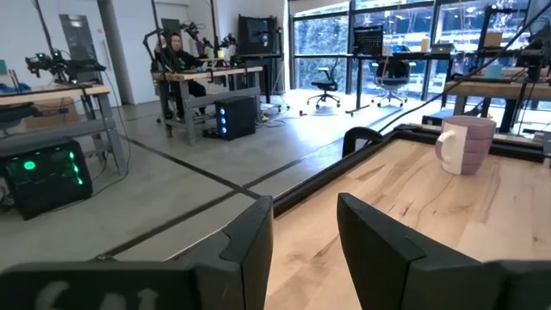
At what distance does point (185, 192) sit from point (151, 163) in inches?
33.55

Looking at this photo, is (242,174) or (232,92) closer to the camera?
(242,174)

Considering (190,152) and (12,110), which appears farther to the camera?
(190,152)

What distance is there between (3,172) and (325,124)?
323.4cm

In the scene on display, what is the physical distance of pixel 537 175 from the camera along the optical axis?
21.17 inches

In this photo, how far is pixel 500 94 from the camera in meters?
1.574

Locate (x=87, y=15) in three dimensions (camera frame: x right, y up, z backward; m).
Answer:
(-3.111, 2.329, -4.494)

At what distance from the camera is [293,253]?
14.10 inches

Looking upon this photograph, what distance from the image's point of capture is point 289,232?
40.1 cm

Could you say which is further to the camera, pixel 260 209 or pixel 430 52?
pixel 430 52

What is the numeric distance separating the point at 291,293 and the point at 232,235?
0.263m

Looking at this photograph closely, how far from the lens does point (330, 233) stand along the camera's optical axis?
0.394 metres

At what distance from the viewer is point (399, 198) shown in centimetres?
47.7

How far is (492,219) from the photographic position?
1.352ft

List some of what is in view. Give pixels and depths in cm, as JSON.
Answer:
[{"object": "shelf", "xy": [491, 89], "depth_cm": 159.9}]

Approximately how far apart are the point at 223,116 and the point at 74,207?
1.661 meters

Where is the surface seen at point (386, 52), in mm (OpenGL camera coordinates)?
(1403, 1369, -3616)

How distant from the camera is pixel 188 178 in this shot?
2466 mm
